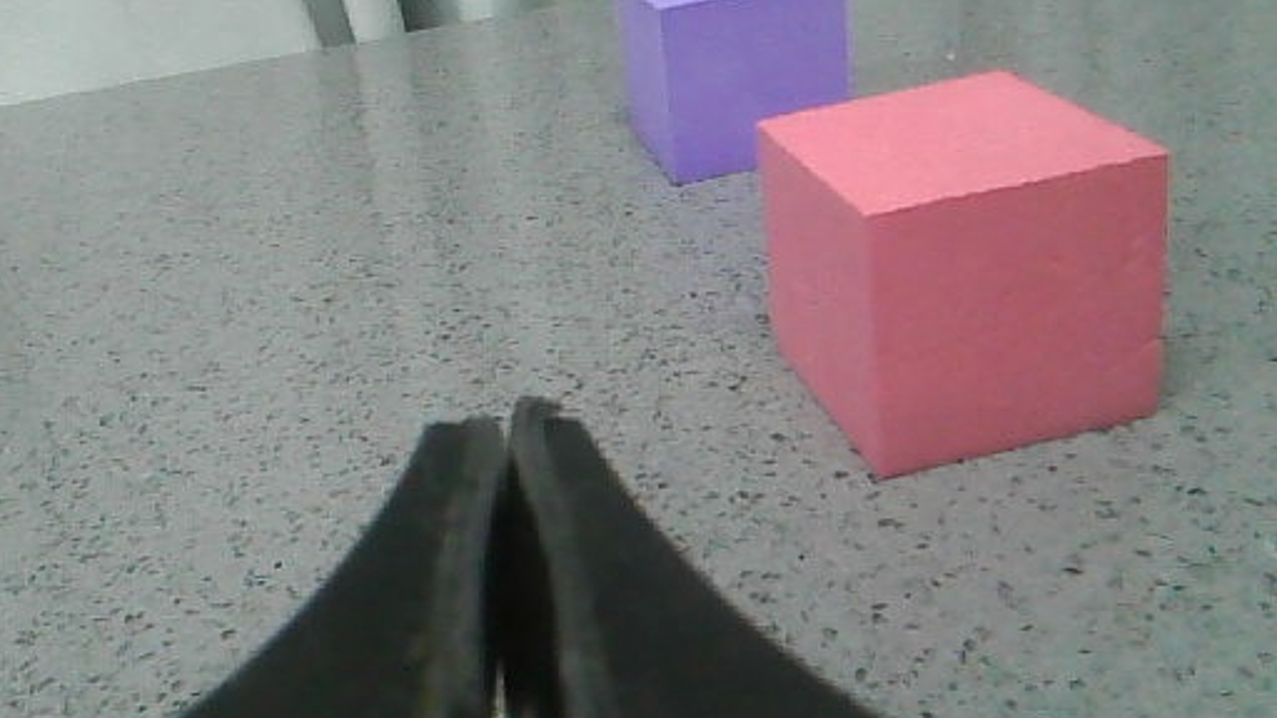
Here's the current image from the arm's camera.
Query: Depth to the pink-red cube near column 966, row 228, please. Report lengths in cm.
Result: 22.6 centimeters
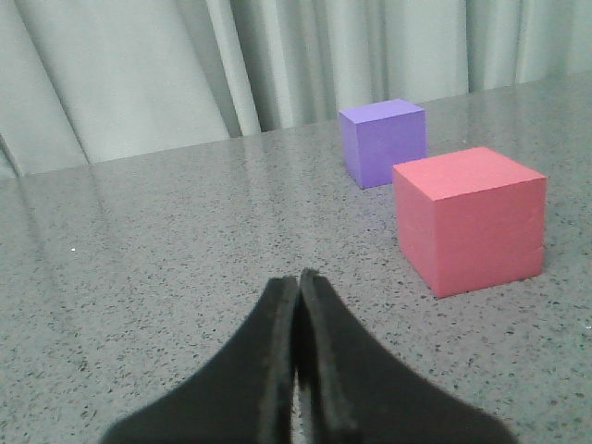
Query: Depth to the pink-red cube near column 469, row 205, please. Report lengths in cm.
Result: 22.6 centimeters
